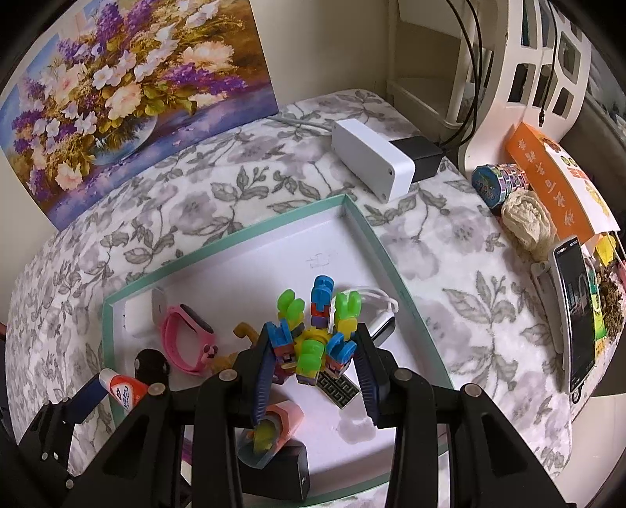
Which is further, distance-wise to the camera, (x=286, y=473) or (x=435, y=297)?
(x=435, y=297)

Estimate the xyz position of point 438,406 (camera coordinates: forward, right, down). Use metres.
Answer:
(0.062, 0.042, 0.046)

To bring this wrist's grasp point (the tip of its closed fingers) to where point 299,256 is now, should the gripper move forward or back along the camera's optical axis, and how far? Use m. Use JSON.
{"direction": "forward", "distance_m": 0.090}

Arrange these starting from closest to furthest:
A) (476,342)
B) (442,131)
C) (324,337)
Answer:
(324,337) < (476,342) < (442,131)

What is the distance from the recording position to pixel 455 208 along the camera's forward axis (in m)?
0.228

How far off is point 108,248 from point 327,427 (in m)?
0.363

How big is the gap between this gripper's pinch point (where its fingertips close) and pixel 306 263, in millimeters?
95

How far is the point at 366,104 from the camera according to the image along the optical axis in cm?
33.6

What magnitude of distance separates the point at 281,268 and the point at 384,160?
0.139 metres

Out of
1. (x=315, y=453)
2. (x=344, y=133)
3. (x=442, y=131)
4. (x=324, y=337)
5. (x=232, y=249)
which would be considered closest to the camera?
(x=324, y=337)

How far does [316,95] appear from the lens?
15.26 inches

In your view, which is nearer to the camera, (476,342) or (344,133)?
(476,342)

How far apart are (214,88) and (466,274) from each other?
42.3 cm

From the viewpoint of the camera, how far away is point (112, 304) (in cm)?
20.2

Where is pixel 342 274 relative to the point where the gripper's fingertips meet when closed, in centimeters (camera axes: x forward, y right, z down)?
(7.8, 2.6, -3.1)

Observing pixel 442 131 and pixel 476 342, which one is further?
pixel 442 131

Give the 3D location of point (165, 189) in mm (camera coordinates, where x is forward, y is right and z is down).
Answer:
(290, -214, -116)

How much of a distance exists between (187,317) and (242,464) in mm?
128

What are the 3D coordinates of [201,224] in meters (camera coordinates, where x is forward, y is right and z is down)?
(0.254, -0.128, -0.052)

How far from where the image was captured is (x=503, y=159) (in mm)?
252

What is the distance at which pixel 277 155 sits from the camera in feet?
0.947

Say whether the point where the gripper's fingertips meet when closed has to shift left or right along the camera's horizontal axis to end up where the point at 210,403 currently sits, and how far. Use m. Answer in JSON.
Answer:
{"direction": "left", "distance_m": 0.032}

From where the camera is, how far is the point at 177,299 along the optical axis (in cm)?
21.3

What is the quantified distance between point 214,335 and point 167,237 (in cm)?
14.4

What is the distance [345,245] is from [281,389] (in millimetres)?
137

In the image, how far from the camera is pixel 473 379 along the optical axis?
15.3cm

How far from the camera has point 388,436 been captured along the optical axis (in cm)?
14.4
